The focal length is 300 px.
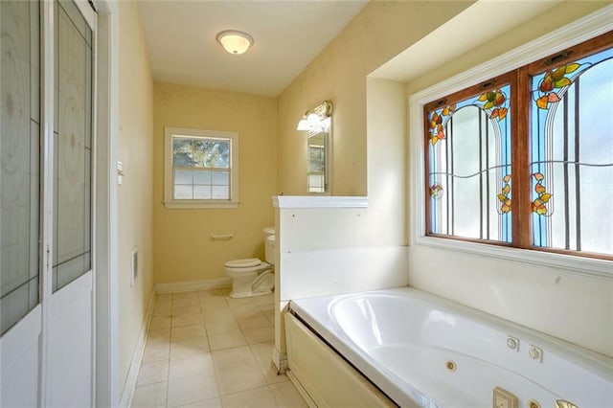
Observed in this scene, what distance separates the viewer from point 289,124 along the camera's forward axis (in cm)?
378

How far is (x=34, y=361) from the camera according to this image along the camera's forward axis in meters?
0.80

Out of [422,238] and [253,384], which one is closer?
[253,384]

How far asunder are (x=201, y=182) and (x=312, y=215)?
91.3 inches

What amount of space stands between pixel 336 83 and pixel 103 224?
212cm

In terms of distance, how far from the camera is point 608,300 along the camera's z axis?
1.29m

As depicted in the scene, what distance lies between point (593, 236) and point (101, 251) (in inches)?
86.9

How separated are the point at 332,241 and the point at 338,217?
0.18 metres

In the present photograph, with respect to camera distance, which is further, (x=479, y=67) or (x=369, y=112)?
(x=369, y=112)

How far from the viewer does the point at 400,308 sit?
2061mm

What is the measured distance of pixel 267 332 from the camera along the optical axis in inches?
102

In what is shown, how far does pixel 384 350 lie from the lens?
1.90m

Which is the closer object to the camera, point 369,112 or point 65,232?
point 65,232

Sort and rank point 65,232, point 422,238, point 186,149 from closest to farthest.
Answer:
point 65,232, point 422,238, point 186,149

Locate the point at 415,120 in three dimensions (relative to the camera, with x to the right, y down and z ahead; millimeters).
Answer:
(836, -645, 2326)

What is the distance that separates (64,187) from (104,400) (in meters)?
0.96

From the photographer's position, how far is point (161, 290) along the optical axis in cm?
366

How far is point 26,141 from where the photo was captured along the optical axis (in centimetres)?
79

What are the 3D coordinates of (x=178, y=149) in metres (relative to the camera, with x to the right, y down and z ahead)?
(-1.61, -0.68, 3.81)

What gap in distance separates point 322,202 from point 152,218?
2312 millimetres

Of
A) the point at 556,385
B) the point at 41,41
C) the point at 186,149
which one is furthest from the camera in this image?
the point at 186,149

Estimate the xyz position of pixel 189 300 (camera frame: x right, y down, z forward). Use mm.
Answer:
(-1331, 1092, 3430)

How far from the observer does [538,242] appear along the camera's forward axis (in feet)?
5.22
